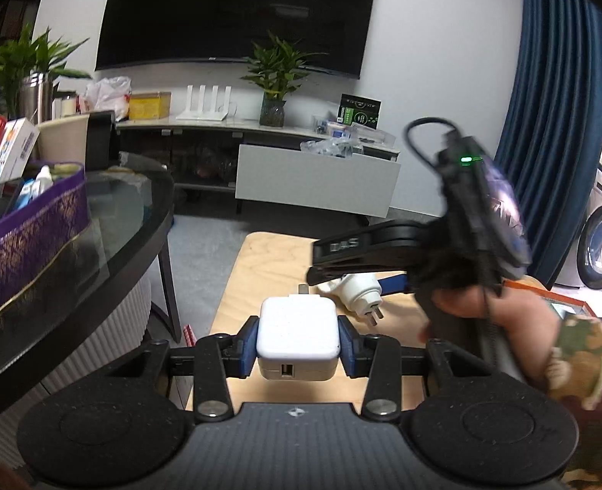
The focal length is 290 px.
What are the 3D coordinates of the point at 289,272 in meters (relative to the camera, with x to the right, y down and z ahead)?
(-0.013, 0.030, 0.313)

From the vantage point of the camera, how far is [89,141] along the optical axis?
32.6 cm

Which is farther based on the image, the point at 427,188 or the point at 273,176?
the point at 427,188

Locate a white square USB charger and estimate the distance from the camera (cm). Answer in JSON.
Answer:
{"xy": [298, 331], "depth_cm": 12.2}

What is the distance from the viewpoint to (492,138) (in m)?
1.133

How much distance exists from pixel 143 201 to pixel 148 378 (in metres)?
0.273

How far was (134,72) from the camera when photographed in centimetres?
98.3

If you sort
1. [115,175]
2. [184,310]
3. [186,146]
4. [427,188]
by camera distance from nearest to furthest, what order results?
[115,175], [184,310], [186,146], [427,188]

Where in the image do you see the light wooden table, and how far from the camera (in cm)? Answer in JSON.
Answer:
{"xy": [261, 260], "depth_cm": 32.4}

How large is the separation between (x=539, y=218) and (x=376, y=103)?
2.717 ft

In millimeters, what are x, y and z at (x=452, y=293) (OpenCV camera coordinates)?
(92, 29, 154)

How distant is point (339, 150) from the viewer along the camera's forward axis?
909 mm

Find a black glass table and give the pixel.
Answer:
(120, 226)

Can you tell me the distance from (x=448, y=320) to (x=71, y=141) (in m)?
0.415

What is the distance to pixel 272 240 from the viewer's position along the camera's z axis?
1.203 ft

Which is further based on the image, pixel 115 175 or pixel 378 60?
pixel 378 60

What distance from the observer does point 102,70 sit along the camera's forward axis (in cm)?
94.1

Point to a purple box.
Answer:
[35, 226]

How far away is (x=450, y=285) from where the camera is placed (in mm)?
158

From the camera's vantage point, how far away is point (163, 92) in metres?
0.954

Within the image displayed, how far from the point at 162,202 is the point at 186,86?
1.060 metres
